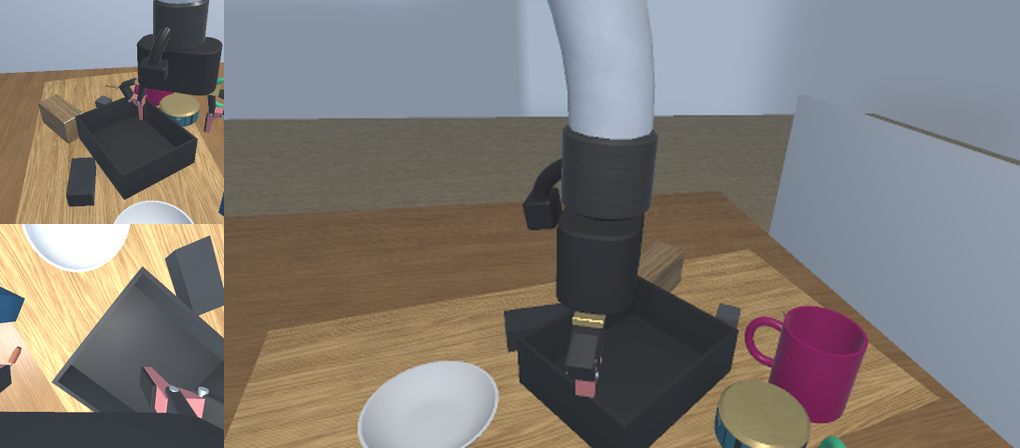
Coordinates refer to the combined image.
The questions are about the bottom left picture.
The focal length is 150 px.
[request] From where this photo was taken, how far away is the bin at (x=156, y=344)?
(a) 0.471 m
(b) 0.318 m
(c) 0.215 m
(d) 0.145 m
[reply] c
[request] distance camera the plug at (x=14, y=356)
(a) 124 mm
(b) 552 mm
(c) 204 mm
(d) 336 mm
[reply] c
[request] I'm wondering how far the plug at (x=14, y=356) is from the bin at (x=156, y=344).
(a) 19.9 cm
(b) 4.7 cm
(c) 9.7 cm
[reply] a
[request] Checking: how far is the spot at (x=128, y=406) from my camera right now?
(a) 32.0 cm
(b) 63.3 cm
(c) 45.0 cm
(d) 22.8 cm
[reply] d
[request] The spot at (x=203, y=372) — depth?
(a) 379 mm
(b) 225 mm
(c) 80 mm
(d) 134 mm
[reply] b
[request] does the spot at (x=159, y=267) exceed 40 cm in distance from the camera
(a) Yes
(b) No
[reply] b
